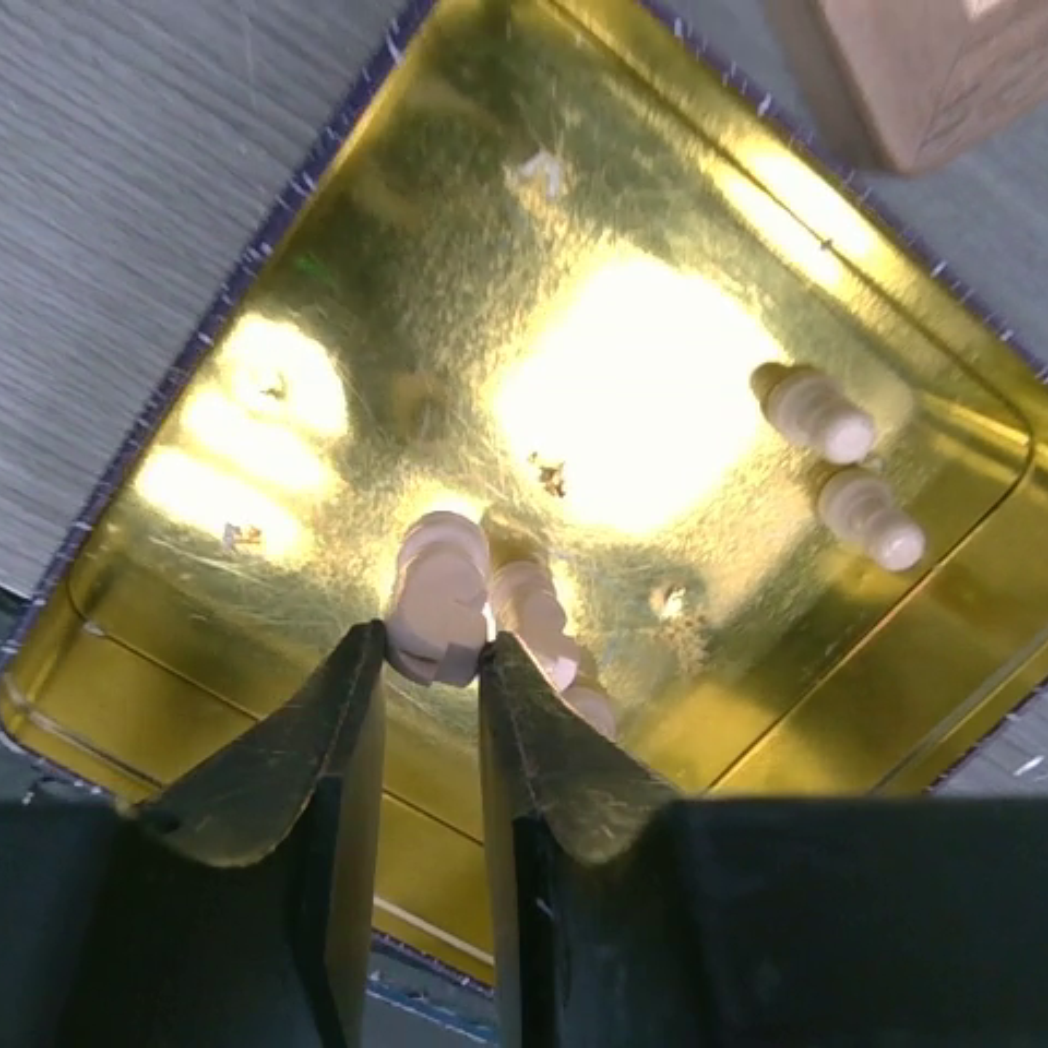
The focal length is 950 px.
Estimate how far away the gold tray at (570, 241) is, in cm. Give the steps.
Real size ≈ 18.2 cm
Edges: (221, 300), (942, 770)
Size in the image = √((942 − 221)² + (770 − 300)²) = 861 px
Depth = focal length × real size ÷ size in the image = 950 × 18.2 ÷ 861 = 20.1 cm
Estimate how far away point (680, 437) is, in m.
0.216
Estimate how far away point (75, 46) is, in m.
0.182
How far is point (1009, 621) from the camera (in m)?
0.204
